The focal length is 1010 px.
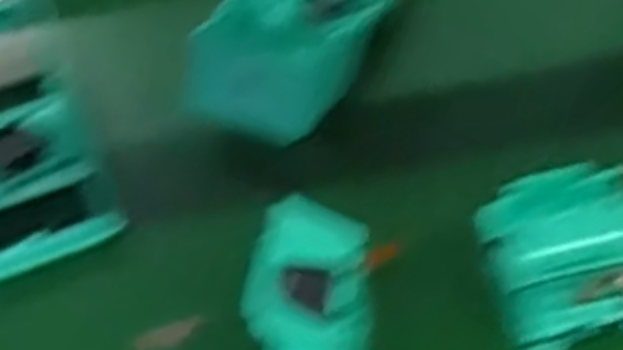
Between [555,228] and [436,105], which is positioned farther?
[436,105]

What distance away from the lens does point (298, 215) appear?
466mm

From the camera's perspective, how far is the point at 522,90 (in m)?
0.619

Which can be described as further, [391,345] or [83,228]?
[83,228]

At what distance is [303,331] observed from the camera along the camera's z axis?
436 millimetres

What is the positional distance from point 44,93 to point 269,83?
0.144m

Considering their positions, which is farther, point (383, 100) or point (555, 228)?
point (383, 100)

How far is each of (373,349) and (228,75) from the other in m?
0.183

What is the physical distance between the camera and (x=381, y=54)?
2.122 feet

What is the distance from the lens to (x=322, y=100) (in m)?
0.593

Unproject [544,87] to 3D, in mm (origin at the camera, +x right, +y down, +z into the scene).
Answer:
(141, -53, 617)

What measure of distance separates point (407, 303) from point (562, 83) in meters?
0.191

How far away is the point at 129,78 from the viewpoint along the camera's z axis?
64.0 cm

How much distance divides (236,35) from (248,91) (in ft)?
0.134

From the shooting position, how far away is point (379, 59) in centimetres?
64.5

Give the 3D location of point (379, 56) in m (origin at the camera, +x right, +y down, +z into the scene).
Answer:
(0.044, -0.076, 0.646)

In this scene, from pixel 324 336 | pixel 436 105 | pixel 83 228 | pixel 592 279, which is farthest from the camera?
pixel 436 105

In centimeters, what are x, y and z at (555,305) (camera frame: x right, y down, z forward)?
(11.5, 6.1, 48.2)

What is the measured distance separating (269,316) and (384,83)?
23.4cm

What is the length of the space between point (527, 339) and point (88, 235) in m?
0.239

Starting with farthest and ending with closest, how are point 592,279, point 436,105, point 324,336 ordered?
1. point 436,105
2. point 592,279
3. point 324,336

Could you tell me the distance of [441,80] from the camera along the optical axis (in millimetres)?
636

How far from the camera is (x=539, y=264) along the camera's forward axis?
19.02 inches
